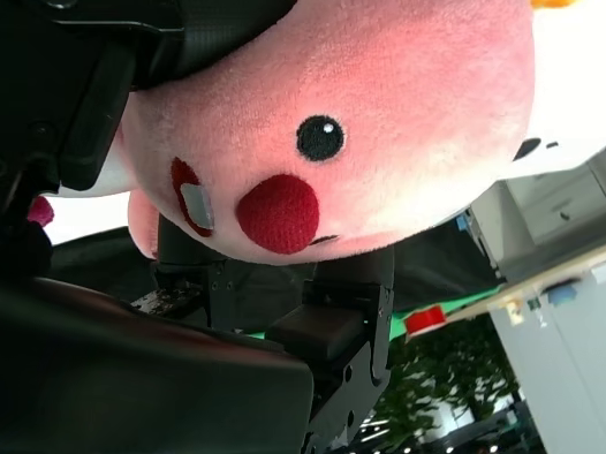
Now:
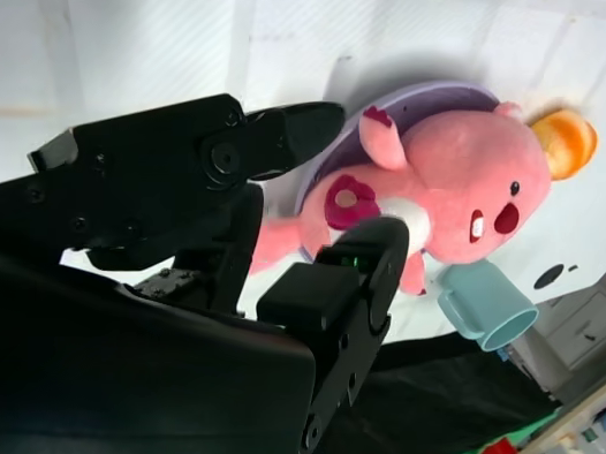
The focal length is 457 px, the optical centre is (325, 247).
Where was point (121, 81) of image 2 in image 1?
out of view
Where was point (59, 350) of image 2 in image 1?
on the gripper
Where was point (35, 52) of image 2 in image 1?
out of view
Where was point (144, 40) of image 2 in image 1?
out of view
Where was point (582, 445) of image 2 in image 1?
[524, 311]
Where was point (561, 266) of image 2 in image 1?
[537, 141]
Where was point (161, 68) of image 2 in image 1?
out of view
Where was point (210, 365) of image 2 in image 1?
on the gripper
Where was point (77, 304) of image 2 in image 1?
on the gripper
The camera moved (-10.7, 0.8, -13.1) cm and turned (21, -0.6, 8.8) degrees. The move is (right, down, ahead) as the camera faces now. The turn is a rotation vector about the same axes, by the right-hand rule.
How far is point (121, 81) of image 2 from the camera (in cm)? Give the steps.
In image 1: out of view, so can't triangulate
Estimated depth ≈ 24.6 cm
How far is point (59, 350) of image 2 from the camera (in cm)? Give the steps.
In image 1: it moves with the camera, so can't triangulate
Estimated depth ≈ 5.5 cm
